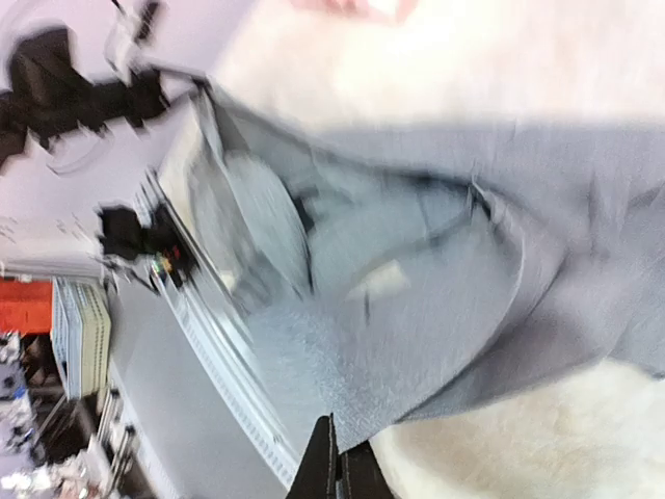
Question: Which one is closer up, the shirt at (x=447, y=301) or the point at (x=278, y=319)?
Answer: The shirt at (x=447, y=301).

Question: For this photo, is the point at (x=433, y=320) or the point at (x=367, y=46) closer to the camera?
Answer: The point at (x=433, y=320).

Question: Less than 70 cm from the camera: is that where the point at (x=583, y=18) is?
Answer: Yes.

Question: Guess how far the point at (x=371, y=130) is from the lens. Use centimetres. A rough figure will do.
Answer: 40 cm.

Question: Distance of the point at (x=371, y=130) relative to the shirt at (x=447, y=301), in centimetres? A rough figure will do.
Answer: 22 cm.

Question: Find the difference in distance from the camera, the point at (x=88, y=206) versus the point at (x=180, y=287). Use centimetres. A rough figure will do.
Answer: 9 cm.

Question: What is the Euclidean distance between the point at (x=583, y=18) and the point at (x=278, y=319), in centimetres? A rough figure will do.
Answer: 52 cm.

